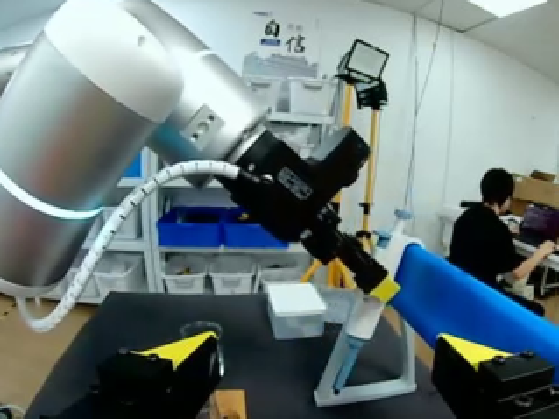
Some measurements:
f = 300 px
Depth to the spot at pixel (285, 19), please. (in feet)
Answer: 7.2 feet.
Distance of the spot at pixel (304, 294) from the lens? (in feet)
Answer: 2.0 feet.
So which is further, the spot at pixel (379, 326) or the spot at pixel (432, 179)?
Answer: The spot at pixel (432, 179).
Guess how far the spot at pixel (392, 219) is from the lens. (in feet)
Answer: 8.4 feet.
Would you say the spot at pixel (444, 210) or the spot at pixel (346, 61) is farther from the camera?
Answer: The spot at pixel (444, 210).
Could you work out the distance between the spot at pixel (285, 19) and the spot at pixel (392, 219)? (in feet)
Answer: 6.5 feet.
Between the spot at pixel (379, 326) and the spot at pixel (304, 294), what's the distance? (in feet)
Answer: 0.6 feet.
